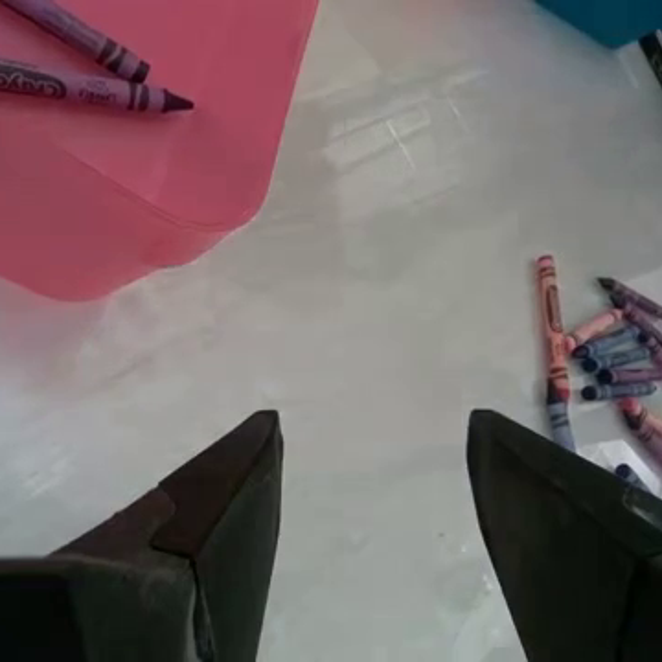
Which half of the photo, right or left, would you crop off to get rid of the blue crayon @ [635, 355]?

right

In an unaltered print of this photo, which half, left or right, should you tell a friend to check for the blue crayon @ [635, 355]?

right

